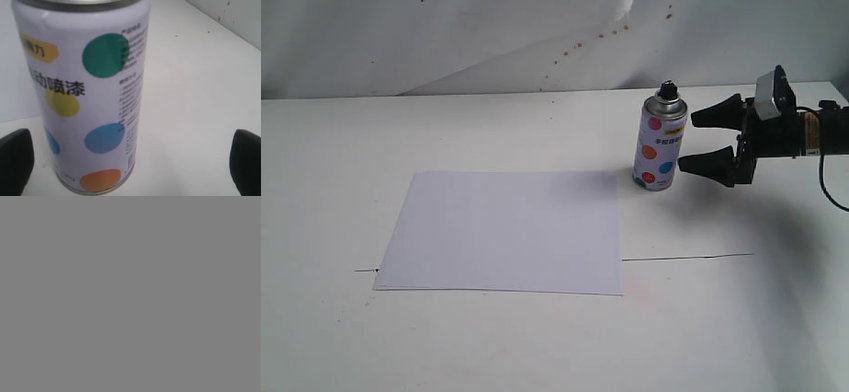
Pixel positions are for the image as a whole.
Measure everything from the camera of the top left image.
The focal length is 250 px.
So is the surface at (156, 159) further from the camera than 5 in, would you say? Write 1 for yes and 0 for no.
1
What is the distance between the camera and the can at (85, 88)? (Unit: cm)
10.4 cm
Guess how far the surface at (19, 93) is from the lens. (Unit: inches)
9.4 in
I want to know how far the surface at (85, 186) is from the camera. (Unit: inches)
6.3 in
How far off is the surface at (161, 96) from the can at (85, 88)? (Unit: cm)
15.1 cm
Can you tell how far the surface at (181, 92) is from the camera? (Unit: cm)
25.3 cm
